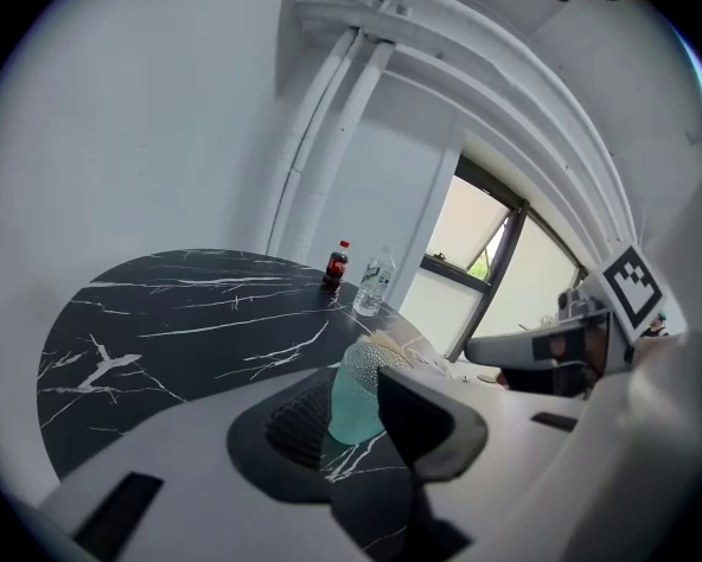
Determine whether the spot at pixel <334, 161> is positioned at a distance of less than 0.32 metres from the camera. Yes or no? no
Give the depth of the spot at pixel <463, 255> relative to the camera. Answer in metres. about 1.504 metres
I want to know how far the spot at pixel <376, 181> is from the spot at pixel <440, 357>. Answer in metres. about 0.865 metres
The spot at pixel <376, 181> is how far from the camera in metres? about 0.876 metres
